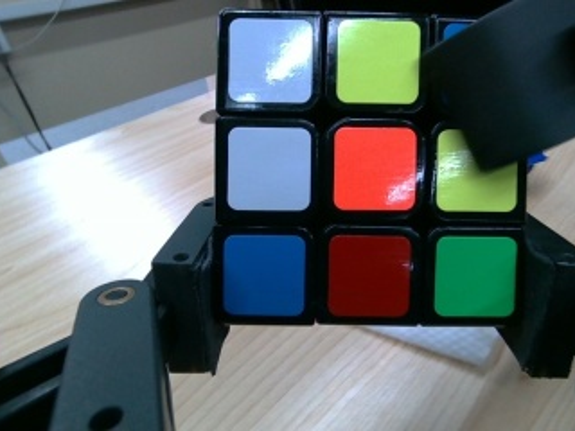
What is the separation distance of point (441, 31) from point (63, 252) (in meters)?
0.295

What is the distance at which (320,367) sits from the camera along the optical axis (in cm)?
18.7

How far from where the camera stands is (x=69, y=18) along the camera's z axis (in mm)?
1328

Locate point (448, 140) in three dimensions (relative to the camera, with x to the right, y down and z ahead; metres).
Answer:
(0.028, -0.013, 0.065)

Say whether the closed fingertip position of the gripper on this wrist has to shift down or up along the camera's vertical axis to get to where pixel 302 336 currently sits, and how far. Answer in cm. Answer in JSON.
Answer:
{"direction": "down", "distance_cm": 6.1}

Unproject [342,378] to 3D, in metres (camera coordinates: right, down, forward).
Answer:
(0.026, 0.076, 0.181)

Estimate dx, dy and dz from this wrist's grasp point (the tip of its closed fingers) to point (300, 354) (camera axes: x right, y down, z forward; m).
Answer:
(-0.010, 0.067, 0.083)

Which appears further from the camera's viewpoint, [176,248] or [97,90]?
[97,90]

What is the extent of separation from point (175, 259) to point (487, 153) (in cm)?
5.9

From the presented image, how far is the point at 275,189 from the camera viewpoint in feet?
0.234

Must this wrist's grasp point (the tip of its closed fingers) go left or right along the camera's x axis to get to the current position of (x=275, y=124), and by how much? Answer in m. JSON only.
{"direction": "left", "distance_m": 0.019}

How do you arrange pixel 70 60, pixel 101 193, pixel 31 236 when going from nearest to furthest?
pixel 31 236 → pixel 101 193 → pixel 70 60

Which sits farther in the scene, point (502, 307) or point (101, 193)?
point (101, 193)

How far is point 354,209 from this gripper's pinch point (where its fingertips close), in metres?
0.041

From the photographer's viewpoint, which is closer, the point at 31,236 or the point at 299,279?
the point at 299,279

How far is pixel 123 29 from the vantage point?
1447 millimetres

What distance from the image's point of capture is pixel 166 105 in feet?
5.461

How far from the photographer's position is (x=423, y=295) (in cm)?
6.9

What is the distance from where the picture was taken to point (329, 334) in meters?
0.201

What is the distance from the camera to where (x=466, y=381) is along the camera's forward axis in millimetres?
170

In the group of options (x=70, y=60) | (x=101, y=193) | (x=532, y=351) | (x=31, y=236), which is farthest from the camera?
(x=70, y=60)

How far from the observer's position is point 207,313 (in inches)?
2.96

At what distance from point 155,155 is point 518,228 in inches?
14.94

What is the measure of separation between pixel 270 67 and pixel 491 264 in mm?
51

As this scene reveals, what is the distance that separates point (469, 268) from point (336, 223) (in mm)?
25

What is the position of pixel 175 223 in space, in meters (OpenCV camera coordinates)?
(-0.084, 0.006, 0.298)

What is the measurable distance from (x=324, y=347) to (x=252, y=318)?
5.17 inches
